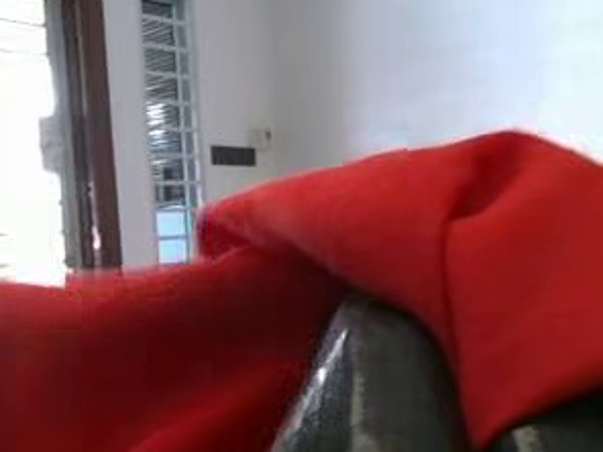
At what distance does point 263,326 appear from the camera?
0.093 metres

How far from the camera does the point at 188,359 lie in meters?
0.096

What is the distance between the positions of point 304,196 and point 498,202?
21mm

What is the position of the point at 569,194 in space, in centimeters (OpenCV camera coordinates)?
(2.4, -0.3, 7.3)

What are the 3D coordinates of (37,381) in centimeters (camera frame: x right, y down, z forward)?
(-3.2, 1.9, 9.9)

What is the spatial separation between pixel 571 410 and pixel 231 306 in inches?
1.81

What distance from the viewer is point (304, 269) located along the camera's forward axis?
8.9 cm

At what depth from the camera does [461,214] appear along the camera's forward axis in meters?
0.075

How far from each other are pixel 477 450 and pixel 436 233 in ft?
0.066

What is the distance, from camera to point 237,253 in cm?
9.6

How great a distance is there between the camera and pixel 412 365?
6.2 cm

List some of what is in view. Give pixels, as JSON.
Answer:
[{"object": "pillow", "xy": [567, 271]}]

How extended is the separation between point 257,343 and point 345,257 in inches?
0.82

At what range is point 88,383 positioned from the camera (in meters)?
0.098

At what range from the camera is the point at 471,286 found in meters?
0.067
